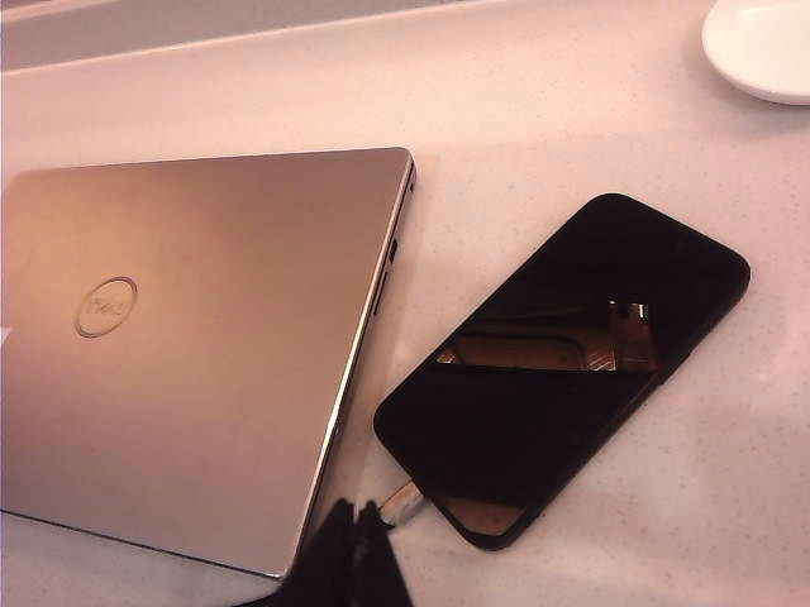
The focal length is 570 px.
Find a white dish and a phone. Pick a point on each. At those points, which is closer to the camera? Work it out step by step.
White dish: at (754, 38), depth ≈ 30.8 cm
Phone: at (522, 395), depth ≈ 24.2 cm
Compare the depths: 24.2 < 30.8
Closer to the camera: phone
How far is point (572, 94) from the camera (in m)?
0.34
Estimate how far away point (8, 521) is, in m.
0.30
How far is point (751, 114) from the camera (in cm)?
29.4
